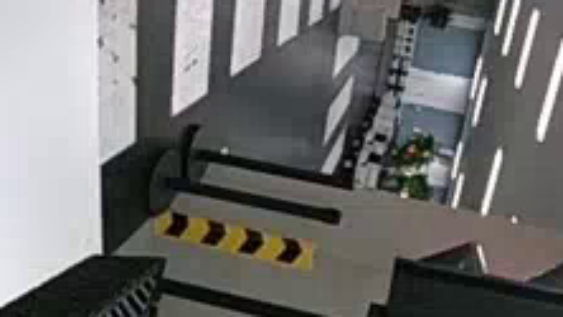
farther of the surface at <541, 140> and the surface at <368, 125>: surface at <368, 125>
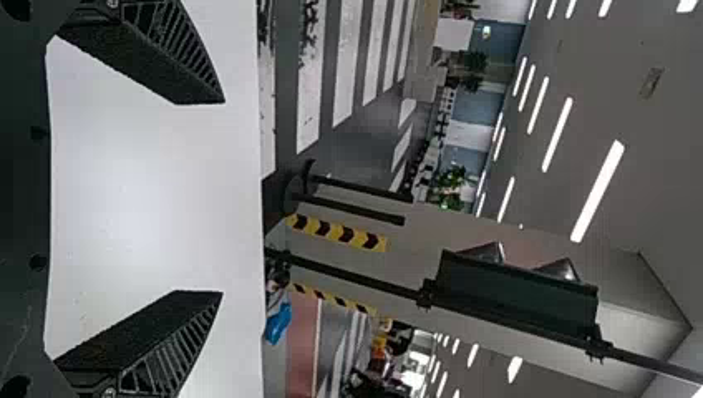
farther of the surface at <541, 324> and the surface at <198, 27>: surface at <541, 324>
